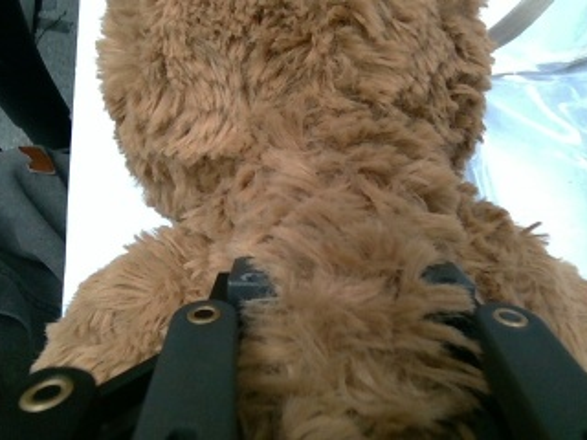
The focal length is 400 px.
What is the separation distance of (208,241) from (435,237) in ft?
0.20

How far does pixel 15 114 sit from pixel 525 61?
0.49 meters

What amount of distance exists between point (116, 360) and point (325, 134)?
0.07 metres

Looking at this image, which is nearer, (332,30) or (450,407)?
(450,407)

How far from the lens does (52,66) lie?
43.27 inches

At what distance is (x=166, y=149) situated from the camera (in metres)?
0.11

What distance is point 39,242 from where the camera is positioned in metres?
0.29

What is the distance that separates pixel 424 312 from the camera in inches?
2.91

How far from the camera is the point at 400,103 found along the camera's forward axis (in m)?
0.10

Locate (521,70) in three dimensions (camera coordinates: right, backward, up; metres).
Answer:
(0.131, -0.227, 0.086)

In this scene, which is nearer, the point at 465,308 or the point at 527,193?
the point at 465,308

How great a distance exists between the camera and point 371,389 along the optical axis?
2.66 inches

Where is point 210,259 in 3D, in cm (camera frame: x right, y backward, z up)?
(-2.2, -10.5, -1.0)

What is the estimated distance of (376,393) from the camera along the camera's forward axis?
0.220 feet

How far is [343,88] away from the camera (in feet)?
0.31

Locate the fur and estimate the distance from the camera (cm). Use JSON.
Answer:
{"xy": [336, 303], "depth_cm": 7.6}

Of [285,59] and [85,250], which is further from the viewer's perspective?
[85,250]
